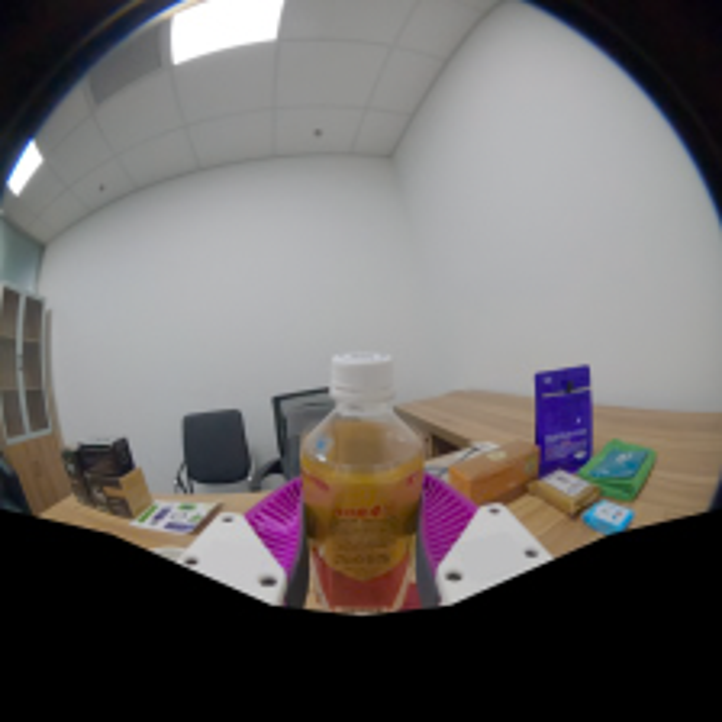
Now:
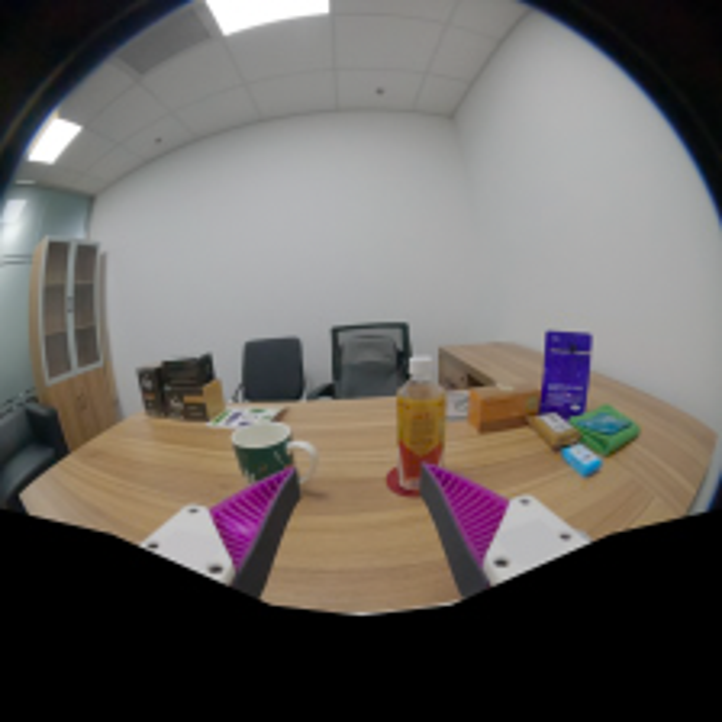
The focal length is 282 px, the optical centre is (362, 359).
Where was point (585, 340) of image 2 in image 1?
[582, 374]
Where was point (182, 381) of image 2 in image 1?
[100, 470]
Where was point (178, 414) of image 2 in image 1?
[104, 506]
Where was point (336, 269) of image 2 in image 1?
[274, 331]
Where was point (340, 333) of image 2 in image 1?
[282, 402]
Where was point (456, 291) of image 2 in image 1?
[404, 344]
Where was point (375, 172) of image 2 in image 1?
[312, 222]
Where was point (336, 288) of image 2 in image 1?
[276, 352]
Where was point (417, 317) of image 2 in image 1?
hidden
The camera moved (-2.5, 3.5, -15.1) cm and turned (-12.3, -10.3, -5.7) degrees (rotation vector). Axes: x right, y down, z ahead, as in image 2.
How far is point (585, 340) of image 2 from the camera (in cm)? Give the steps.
Same point in image 1: (582, 374)
Lens distortion: too large to triangulate
Depth ≈ 45.6 cm
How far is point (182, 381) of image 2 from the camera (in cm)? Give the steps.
Same point in image 1: (100, 470)
Lens distortion: too large to triangulate
Depth ≈ 60.4 cm
